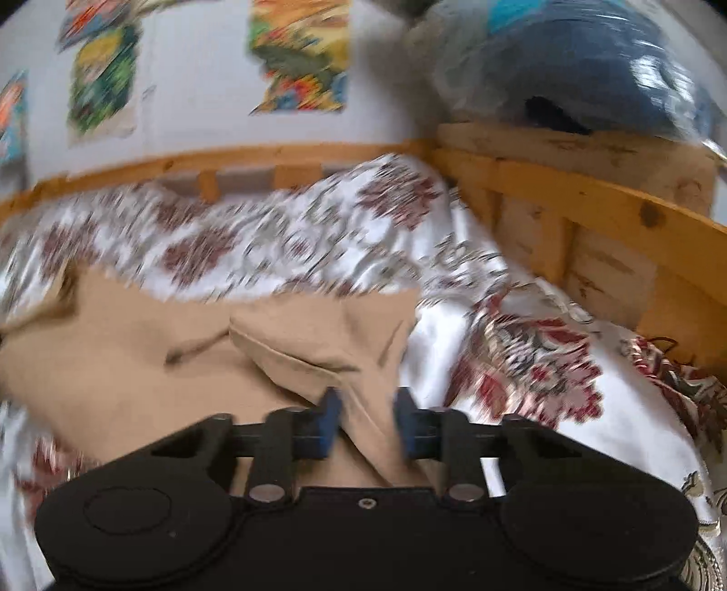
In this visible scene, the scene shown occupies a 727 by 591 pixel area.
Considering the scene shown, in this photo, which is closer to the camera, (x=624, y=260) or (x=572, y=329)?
(x=572, y=329)

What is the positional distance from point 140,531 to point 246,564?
0.020m

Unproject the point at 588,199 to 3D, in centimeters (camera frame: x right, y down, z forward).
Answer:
(24.5, -13.3, 30.9)

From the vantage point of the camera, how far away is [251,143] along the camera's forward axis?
782 millimetres

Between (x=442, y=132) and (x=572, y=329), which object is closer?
(x=572, y=329)

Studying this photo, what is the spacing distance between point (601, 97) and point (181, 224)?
2.643 feet

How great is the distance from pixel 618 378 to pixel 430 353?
0.149 meters

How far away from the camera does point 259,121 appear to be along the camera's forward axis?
76.1 cm

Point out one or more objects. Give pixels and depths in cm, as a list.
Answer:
- white bedspread [455, 364]: 25.3 cm

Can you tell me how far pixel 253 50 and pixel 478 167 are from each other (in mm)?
685

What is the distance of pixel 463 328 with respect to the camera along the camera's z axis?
0.286 m

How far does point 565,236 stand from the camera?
370 mm

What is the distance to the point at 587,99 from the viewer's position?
257 mm

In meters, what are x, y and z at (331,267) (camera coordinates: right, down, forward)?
(-0.060, -0.075, 0.510)

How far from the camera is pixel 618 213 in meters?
0.267

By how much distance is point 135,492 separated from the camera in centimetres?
4.7

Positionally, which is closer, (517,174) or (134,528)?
(134,528)

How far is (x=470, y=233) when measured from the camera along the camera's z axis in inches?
19.86
